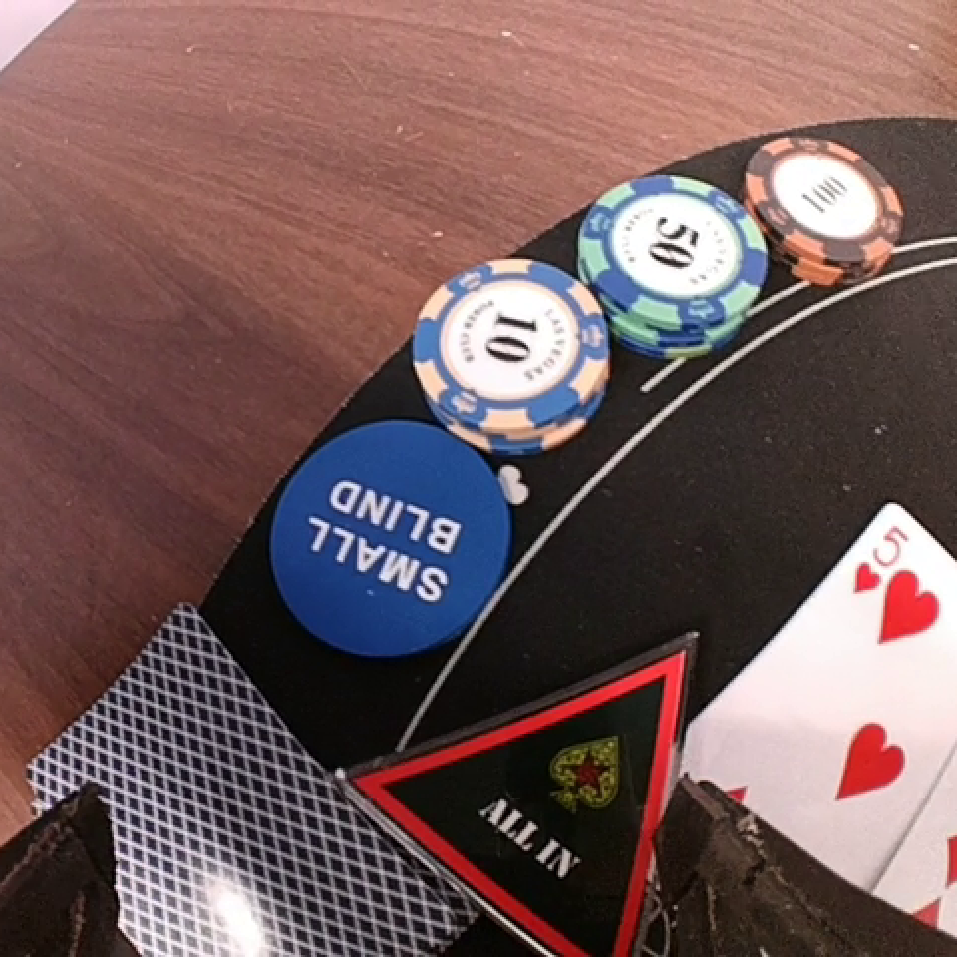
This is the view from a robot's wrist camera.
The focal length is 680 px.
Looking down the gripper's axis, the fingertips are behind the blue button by six centimetres.
